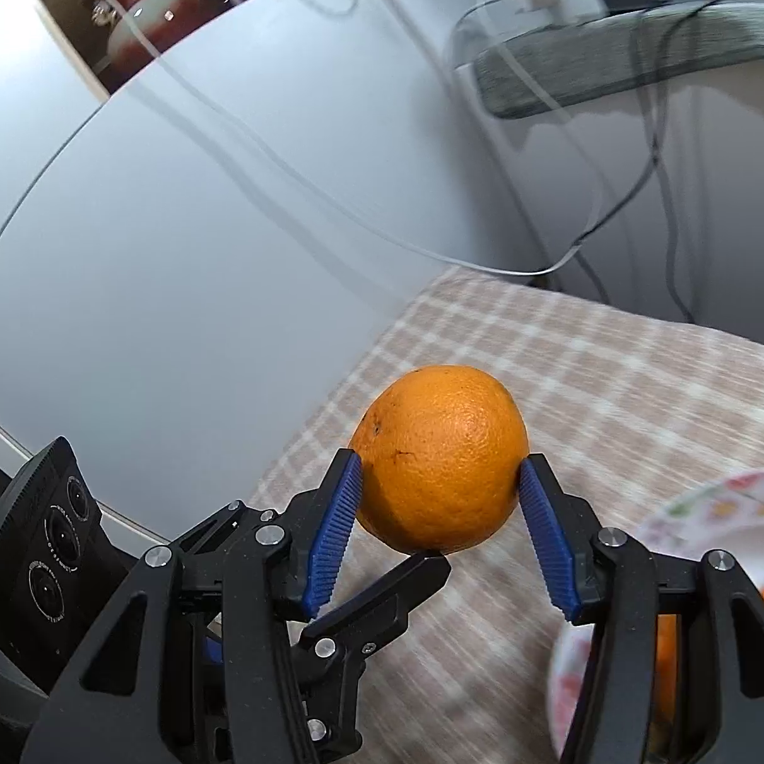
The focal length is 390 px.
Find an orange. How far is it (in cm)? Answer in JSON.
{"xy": [441, 444], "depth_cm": 10.5}
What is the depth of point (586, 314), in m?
0.257
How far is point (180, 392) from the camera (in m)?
0.302
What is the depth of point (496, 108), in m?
0.364
